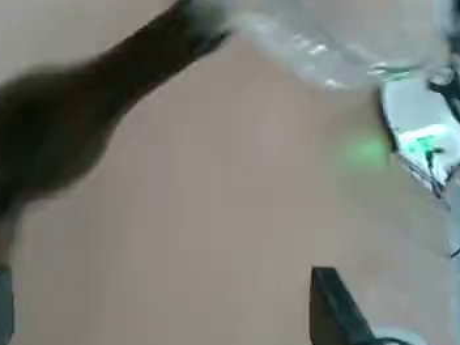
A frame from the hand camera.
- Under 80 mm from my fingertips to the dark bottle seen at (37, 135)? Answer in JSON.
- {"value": false}
